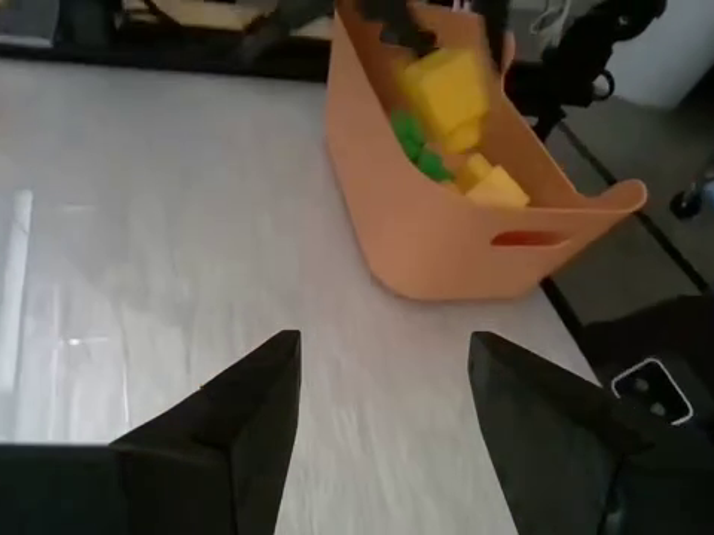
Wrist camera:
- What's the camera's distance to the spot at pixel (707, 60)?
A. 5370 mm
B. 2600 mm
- B.
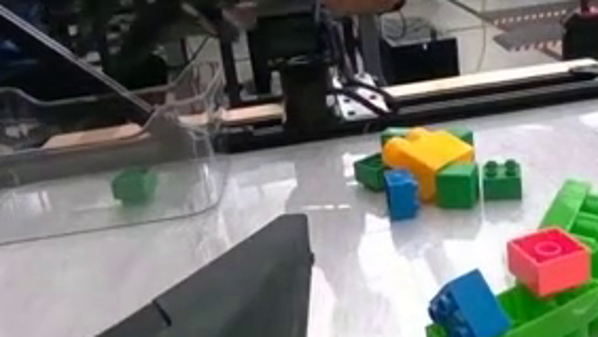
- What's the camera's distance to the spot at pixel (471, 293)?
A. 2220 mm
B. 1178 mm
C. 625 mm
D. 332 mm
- D.
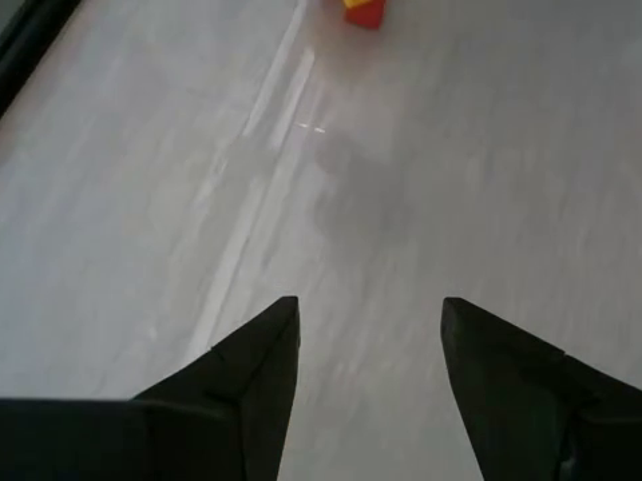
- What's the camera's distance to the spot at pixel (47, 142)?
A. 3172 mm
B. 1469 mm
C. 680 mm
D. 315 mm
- D.
